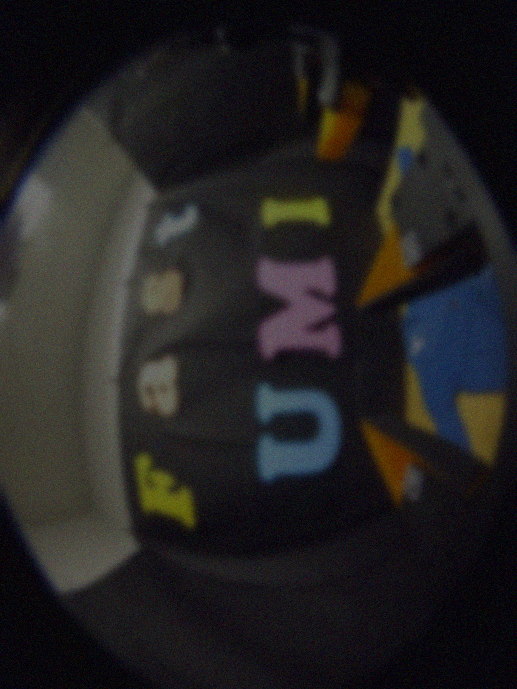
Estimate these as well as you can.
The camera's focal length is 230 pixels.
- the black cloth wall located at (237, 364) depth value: 0.802 meters.
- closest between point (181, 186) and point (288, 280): Point (288, 280).
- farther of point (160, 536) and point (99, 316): Point (99, 316).
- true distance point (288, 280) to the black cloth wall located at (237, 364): 0.365 meters.
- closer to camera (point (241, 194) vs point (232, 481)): Point (232, 481).
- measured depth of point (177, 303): 0.863 meters.
